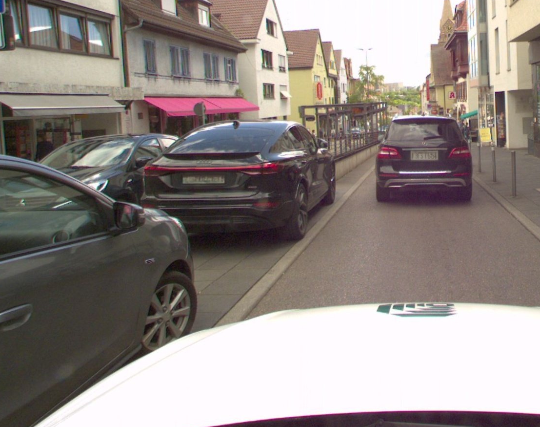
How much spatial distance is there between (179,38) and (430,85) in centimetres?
5584

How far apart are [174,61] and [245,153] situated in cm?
2170

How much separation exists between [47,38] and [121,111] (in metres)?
3.42

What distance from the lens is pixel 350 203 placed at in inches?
364

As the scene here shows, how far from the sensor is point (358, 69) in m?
39.6

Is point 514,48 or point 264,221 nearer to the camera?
point 264,221

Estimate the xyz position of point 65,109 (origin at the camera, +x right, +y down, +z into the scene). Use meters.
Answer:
(-5.95, -3.25, 16.51)

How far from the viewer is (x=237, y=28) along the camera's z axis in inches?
1461

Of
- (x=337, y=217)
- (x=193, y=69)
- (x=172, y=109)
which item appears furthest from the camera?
(x=193, y=69)

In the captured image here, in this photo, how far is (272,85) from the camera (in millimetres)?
40350

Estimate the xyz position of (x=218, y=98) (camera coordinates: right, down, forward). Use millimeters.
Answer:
(-2993, -6914, 30409)

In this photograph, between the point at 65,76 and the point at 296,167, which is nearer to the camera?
the point at 296,167

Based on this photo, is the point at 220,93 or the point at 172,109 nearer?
the point at 172,109

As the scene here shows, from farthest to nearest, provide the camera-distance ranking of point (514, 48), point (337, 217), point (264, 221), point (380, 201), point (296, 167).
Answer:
point (514, 48)
point (380, 201)
point (337, 217)
point (296, 167)
point (264, 221)

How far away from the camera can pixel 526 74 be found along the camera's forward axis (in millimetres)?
17975

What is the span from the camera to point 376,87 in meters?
41.3

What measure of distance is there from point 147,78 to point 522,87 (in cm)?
1728

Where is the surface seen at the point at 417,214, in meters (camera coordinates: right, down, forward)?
(2.44, 0.07, 7.74)

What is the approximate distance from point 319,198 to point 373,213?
1004mm

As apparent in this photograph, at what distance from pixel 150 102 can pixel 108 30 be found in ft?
11.1

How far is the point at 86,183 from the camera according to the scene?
303 centimetres

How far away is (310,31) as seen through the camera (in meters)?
58.9

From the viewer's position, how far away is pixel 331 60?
67.4m
